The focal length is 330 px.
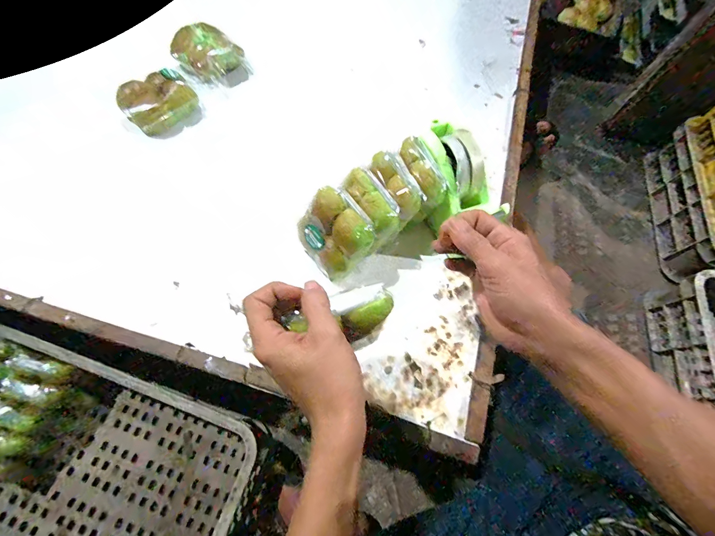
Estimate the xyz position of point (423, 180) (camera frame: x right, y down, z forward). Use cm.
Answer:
(8.8, -11.7, 44.0)

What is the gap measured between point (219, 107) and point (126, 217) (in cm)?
25.6

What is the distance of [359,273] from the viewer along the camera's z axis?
0.47m

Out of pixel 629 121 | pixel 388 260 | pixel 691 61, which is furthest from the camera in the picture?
pixel 629 121

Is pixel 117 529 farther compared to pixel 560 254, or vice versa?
pixel 560 254

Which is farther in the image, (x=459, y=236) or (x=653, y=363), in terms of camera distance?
(x=653, y=363)

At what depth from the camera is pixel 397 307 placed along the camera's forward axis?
470mm

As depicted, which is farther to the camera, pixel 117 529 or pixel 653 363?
pixel 653 363

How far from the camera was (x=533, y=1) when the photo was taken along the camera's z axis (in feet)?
2.52

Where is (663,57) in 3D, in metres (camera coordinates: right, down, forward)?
(0.746, -0.513, 0.801)

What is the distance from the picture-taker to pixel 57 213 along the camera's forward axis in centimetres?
50.8

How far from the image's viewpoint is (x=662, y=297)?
2.499 ft

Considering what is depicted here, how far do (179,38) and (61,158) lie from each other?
0.29m

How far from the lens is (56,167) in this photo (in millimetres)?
549

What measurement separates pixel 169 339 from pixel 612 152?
122.9 centimetres

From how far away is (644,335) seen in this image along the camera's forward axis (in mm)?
759

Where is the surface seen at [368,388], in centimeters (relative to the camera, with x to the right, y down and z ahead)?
(1.5, 15.3, 41.8)

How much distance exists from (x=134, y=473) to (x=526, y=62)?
43.77 inches

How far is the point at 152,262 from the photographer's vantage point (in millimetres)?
472

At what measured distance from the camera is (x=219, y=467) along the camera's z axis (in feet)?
2.00

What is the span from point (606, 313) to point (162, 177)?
3.234ft

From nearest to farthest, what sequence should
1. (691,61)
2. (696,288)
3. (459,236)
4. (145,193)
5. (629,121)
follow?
(459,236) → (145,193) → (696,288) → (691,61) → (629,121)

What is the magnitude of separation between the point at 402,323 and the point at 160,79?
1.894 feet
